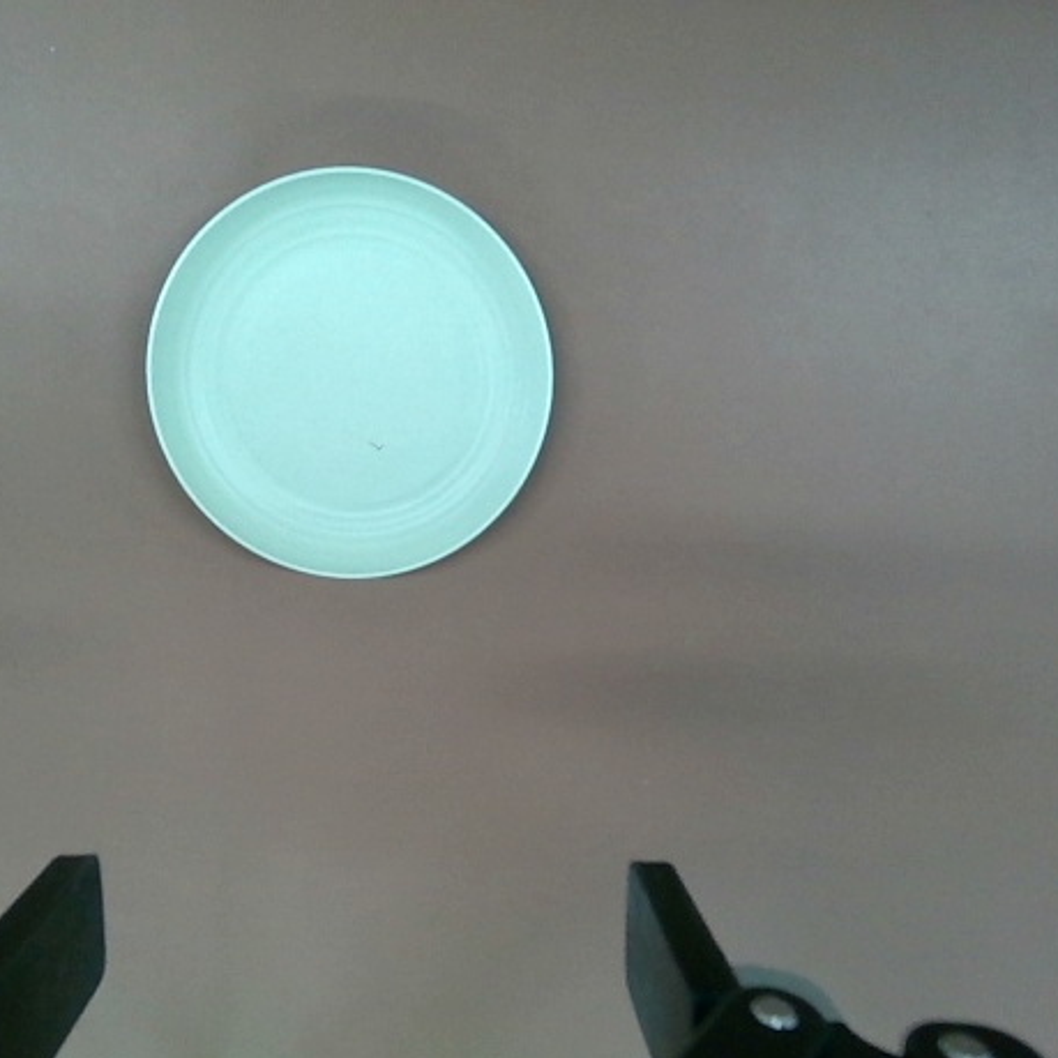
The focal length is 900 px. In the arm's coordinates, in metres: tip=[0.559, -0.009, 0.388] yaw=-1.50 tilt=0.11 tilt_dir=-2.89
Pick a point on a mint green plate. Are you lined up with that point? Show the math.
Mint green plate: at (351, 381)
Going straight down, the gripper lands at: (394, 514)
Gap right in the image ≈ -0.023 m
Gap up in the image ≈ 0.078 m
Image right, in the arm's axes = (cos(yaw), sin(yaw)) = (cos(-1.50), sin(-1.50)) = (0.071, -0.997)
Image up, in the arm's axes = (-sin(yaw), cos(yaw)) = (0.997, 0.071)
Move = gap right × image right + gap up × image up = -0.023 × (0.071, -0.997) + 0.078 × (0.997, 0.071) = (0.076, 0.028) m
Target = tip + move = (0.559, -0.009) + (0.076, 0.028) = (0.635, 0.019) m
Length of the move = √(0.076² + 0.028²) = 0.081 m
Lined up (within 0.02 m)? 0.081 ≥ 0.02, so no
